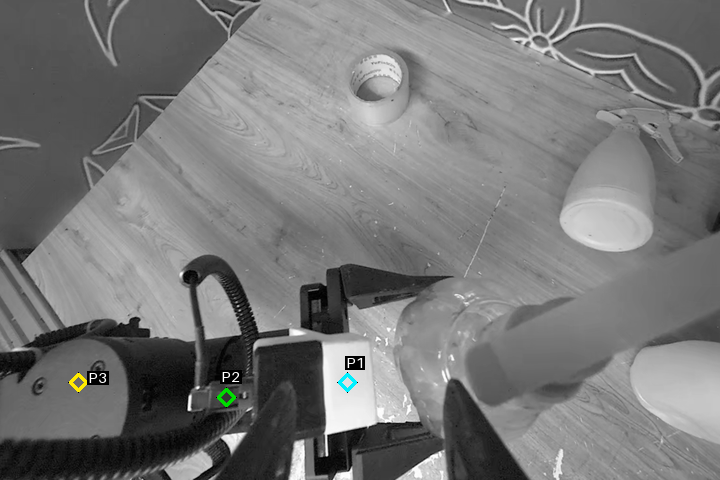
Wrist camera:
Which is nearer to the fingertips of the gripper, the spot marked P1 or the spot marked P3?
spot marked P1
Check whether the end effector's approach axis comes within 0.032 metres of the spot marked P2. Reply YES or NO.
NO.
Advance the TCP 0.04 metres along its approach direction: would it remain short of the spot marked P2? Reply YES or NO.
NO.
